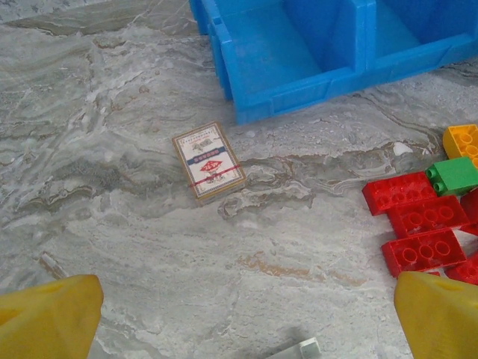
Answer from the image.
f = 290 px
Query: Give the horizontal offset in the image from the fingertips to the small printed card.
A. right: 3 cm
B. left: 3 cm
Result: B. left: 3 cm
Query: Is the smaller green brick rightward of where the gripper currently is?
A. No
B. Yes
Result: B. Yes
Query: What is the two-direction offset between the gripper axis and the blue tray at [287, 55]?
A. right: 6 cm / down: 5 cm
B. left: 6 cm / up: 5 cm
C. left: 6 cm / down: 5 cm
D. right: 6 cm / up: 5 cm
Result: D. right: 6 cm / up: 5 cm
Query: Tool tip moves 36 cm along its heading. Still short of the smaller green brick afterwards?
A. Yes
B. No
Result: B. No
